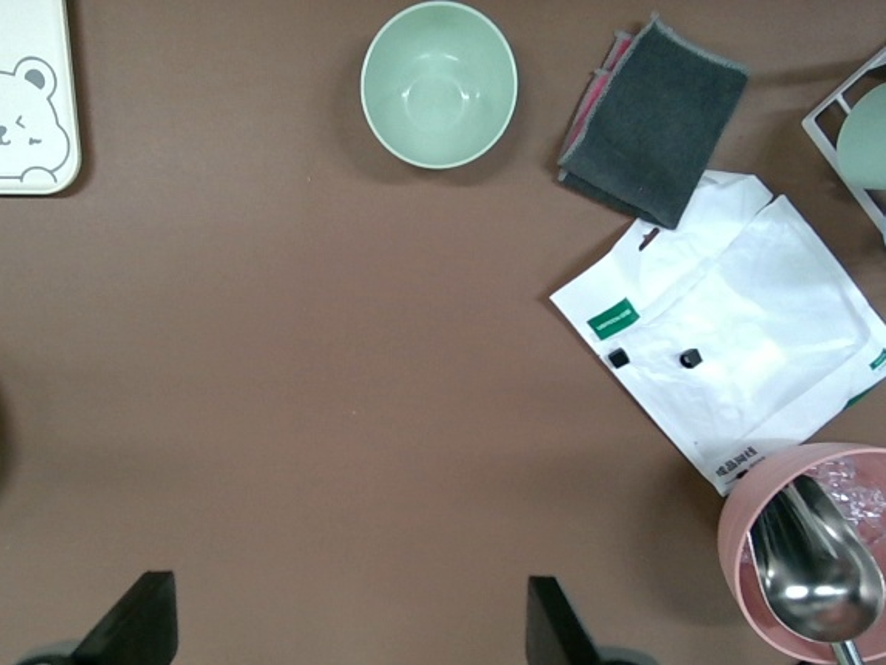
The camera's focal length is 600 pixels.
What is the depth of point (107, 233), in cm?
52.7
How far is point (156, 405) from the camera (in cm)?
56.0
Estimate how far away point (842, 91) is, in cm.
49.3
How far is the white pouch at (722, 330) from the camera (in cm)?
51.4
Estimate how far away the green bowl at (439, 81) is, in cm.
44.2
